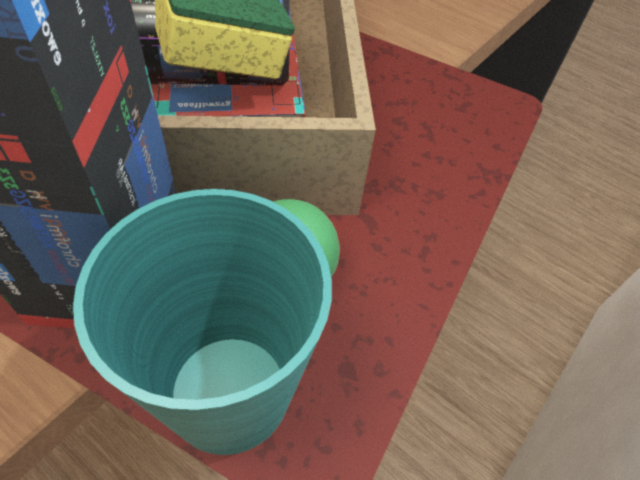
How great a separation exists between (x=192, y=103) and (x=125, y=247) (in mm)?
198

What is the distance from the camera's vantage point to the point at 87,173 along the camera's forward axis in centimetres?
18.3

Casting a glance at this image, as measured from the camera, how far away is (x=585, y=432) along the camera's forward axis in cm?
62.5

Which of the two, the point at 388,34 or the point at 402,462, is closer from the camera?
the point at 388,34

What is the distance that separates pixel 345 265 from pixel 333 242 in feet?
0.155

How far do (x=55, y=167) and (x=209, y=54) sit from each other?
0.157 meters

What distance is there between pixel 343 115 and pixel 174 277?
174 millimetres

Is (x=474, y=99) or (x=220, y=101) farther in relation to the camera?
(x=474, y=99)

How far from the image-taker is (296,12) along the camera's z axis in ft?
1.576

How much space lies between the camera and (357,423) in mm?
267

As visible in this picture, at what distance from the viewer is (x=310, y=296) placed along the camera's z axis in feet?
0.684

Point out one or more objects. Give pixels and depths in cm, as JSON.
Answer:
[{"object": "cup", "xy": [206, 313], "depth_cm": 26.3}]

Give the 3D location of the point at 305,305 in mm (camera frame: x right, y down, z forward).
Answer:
(-6, 27, 217)

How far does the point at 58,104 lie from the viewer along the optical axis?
6.26 inches

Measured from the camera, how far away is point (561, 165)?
1329mm

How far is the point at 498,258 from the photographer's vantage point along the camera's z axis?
45.03 inches

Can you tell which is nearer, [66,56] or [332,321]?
[66,56]

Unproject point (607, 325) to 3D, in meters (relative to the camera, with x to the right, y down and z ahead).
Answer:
(0.493, 0.147, 0.897)
